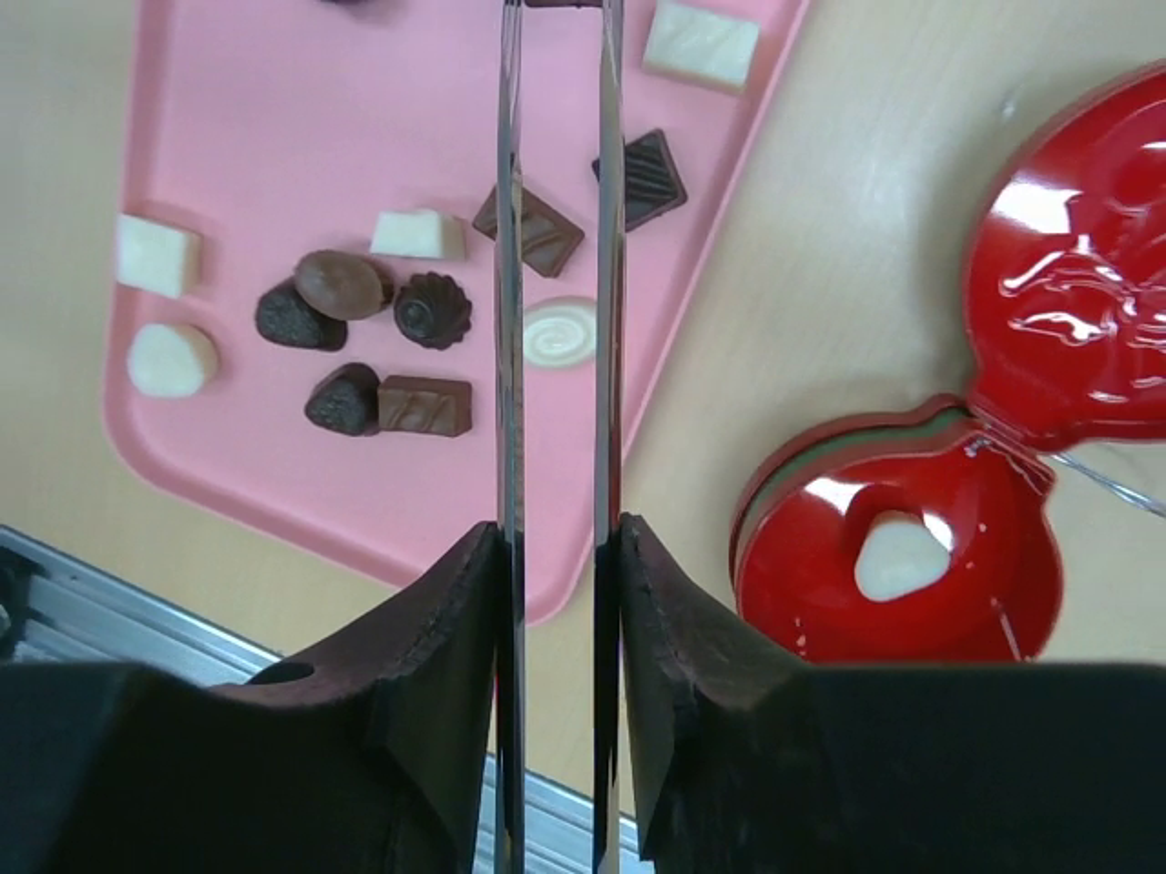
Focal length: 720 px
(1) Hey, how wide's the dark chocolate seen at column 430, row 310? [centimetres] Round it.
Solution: 3 cm.
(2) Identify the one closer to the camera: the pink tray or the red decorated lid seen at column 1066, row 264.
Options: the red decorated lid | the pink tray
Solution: the red decorated lid
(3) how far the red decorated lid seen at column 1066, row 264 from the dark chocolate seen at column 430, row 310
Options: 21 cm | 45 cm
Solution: 21 cm
